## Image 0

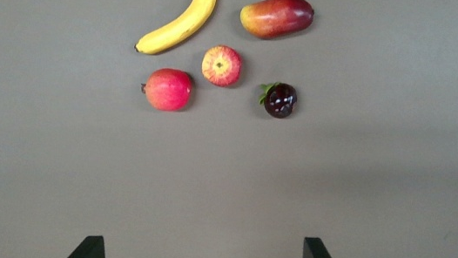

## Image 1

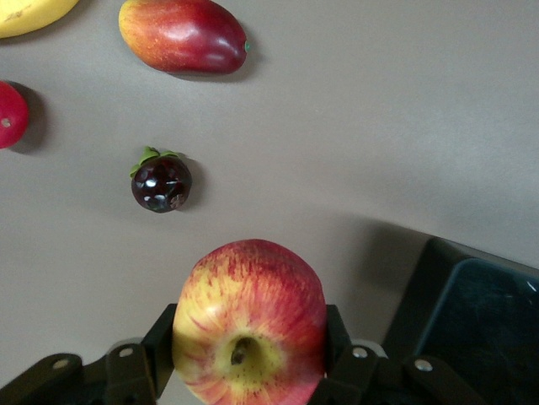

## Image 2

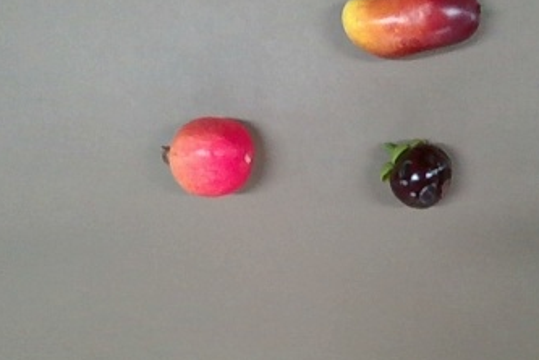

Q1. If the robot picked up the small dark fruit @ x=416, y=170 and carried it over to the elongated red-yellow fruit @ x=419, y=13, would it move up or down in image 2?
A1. Up

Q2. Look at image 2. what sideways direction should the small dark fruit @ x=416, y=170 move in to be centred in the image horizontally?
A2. Left

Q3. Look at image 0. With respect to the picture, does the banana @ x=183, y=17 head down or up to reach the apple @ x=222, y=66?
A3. Down

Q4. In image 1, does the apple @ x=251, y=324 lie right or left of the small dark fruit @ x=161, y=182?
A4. Right

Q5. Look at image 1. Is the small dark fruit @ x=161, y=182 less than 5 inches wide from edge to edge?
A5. Yep

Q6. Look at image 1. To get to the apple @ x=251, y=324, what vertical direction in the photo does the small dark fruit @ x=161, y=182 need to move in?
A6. Down

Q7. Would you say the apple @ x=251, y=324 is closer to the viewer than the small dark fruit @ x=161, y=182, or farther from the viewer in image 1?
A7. Closer

